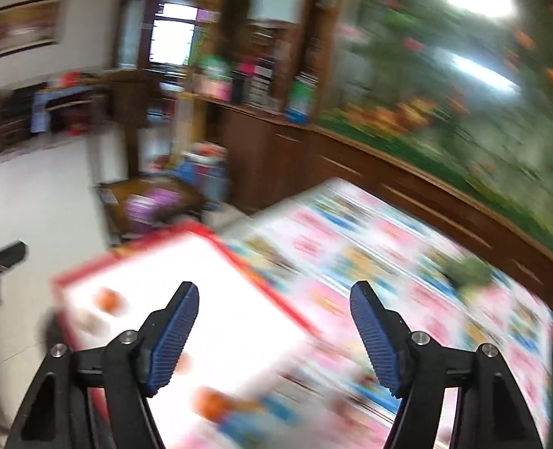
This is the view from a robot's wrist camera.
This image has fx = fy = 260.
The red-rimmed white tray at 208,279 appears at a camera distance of 364 mm.
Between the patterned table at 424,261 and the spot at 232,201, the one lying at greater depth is the spot at 232,201.
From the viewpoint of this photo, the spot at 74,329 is 234 mm away.
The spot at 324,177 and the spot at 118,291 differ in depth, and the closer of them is the spot at 118,291.
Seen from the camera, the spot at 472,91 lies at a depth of 897 mm.
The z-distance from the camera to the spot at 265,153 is 1578 mm.
